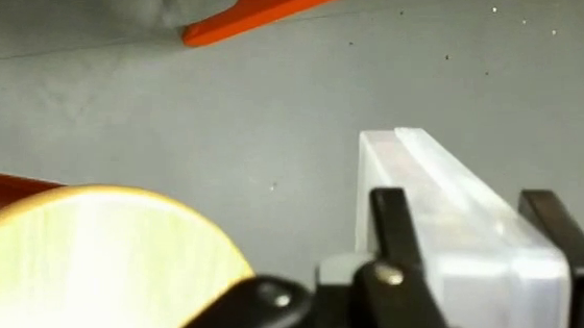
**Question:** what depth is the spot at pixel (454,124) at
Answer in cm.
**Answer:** 176.3 centimeters.

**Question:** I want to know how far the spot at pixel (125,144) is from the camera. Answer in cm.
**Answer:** 128.0 centimeters.

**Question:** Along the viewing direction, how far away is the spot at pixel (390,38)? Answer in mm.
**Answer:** 1650 millimeters.

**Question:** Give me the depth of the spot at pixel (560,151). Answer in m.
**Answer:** 2.001 meters.

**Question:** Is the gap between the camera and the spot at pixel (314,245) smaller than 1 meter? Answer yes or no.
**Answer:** No.

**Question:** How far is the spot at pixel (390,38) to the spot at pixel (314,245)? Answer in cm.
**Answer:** 48.6 centimeters.

